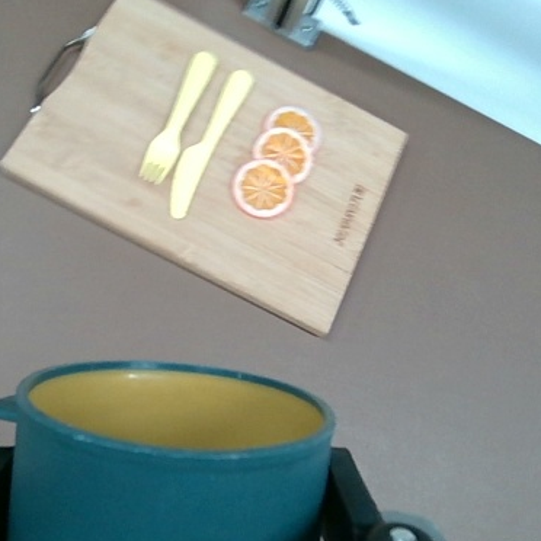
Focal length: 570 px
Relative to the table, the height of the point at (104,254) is 0.0 cm.
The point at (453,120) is 0.0 cm above the table.
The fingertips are 30.7 cm off the table.
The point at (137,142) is 1.8 cm above the table.
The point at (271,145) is 2.5 cm above the table.
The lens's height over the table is 48.1 cm.
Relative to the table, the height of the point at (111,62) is 1.8 cm.
